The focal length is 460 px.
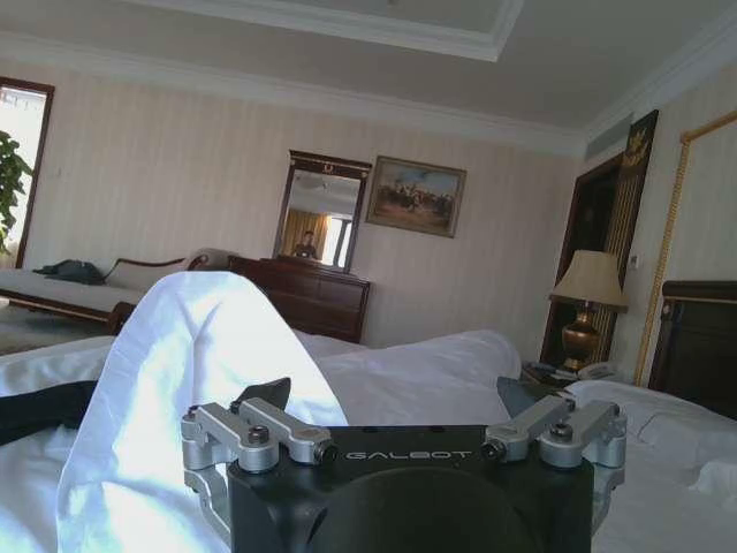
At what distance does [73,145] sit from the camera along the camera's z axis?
4088 mm

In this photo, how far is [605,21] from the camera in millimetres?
2351

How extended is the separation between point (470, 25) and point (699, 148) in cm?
149.2

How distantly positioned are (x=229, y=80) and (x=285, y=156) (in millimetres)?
844

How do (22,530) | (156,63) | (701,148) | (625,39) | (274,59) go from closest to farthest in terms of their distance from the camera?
1. (22,530)
2. (701,148)
3. (625,39)
4. (274,59)
5. (156,63)

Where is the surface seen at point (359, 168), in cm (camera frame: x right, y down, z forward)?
(-7.3, -96.4, 385.7)

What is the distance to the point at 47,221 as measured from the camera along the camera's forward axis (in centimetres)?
410.7

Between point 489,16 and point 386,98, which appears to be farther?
point 386,98

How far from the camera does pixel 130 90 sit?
4053mm

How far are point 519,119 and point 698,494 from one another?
132.22 inches

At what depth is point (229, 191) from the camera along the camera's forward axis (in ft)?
13.17

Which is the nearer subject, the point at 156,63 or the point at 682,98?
the point at 682,98

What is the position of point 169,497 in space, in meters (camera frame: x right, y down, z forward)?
(-0.176, 0.190, 0.400)

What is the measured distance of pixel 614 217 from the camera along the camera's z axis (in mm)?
2945

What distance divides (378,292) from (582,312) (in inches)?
68.91

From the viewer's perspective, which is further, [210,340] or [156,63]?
[156,63]

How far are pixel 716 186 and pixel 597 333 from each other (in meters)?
0.94

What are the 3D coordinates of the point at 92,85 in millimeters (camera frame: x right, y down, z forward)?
(-2486, -1773, 4070)

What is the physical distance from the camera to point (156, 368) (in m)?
0.49

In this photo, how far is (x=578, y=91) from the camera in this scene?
313.5cm

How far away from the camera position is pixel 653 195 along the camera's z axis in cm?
254.1

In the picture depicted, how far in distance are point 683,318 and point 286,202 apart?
9.815 feet

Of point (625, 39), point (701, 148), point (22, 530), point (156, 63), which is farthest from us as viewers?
point (156, 63)
